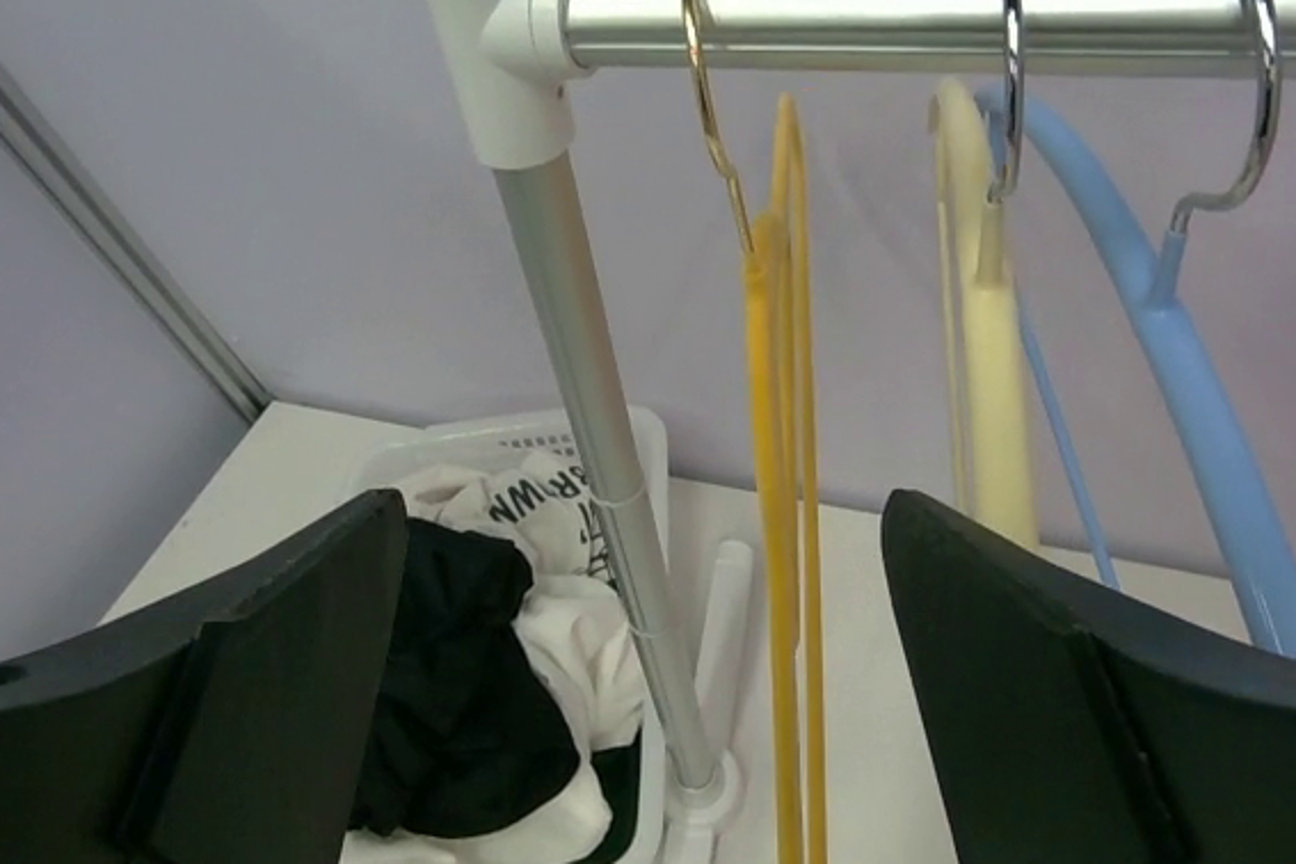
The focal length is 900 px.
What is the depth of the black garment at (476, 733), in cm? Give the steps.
Actual size ≈ 17.1 cm
Edge pixels: (455, 838), (514, 547)
Apparent size = √((514 - 455)² + (838 - 547)²) = 297 px
Depth = focal length · actual size / apparent size = 900 · 17.1 / 297 = 51.8 cm
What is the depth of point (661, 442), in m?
0.68
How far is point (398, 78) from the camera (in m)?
0.54
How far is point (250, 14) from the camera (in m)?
0.55
